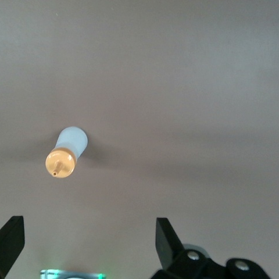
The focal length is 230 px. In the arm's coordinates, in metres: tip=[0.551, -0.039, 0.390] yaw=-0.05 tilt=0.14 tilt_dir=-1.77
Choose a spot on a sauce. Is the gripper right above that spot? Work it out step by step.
Sauce: at (67, 152)
Spot straight below the gripper: (103, 123)
Offset right in the picture ~ -0.063 m
Offset up in the picture ~ -0.024 m
Picture right, in the arm's axes = (cos(yaw), sin(yaw)) = (cos(-0.05), sin(-0.05)) = (0.999, -0.050)
Picture up, in the arm's axes = (-sin(yaw), cos(yaw)) = (0.050, 0.999)
Move = offset right * picture right + offset up * picture up = -0.063 * (0.999, -0.050) + (-0.024) * (0.050, 0.999) = (-0.064, -0.021) m
Goal = tip + move = (0.551, -0.039) + (-0.064, -0.021) = (0.487, -0.060) m
Length of the move = sqrt((-0.064)**2 + (-0.021)**2) = 0.067 m
Lined up (within 0.02 m)? 0.067 >= 0.02, so no
